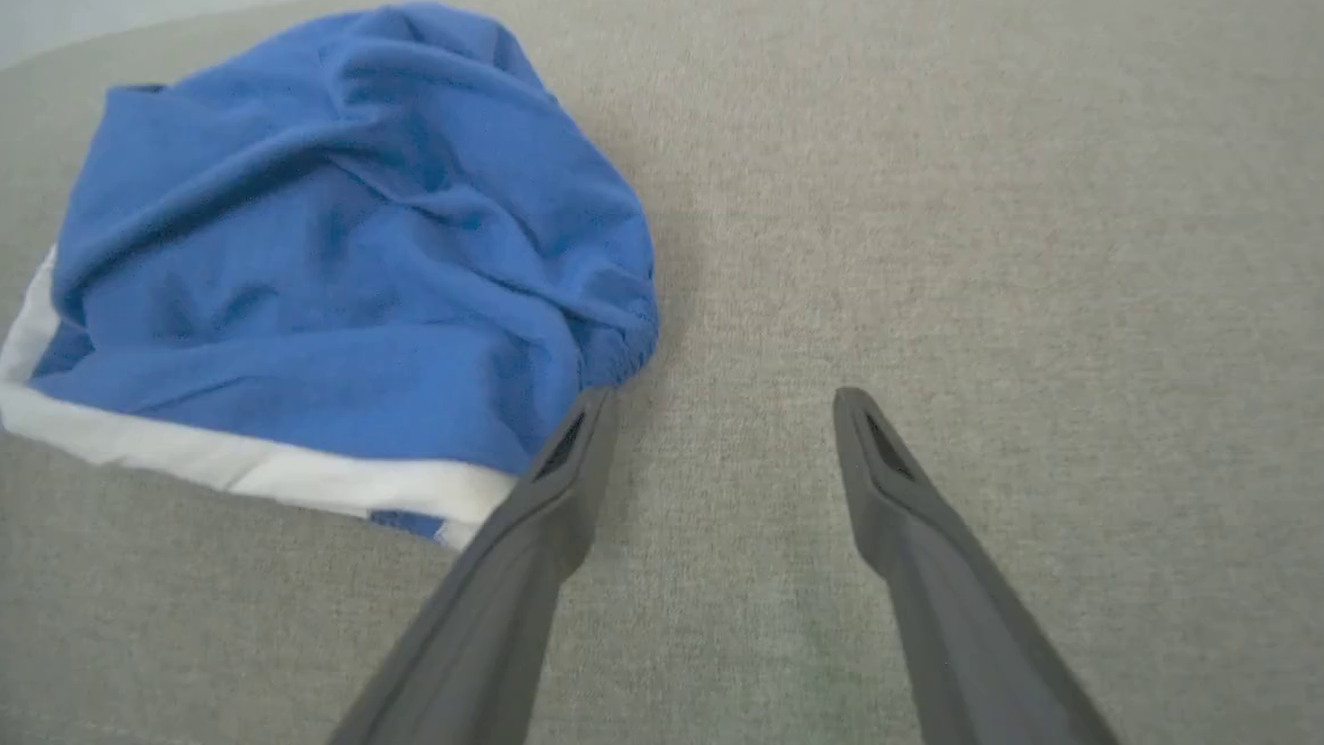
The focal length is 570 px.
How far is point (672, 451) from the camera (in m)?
0.163
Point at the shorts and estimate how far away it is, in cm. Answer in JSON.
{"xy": [341, 253], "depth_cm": 14.0}
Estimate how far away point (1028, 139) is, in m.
0.217
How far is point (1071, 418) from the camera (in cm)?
15.6
